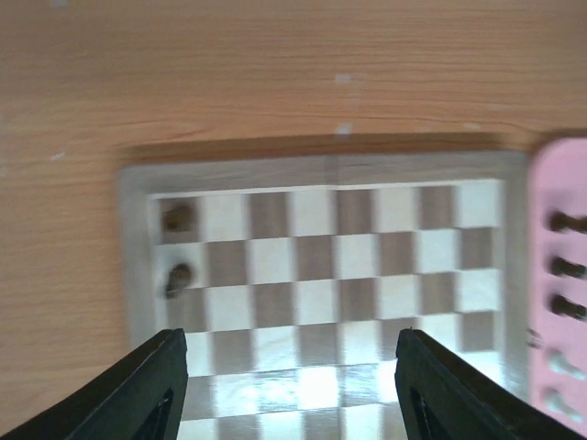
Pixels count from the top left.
Centering the tool tip on the pink tray located at column 557, row 188 calls for a sideways translation of 20.9 cm right.
Looking down the gripper's axis, the fingertips are behind the pink tray located at column 557, row 188 by 19.5 cm.
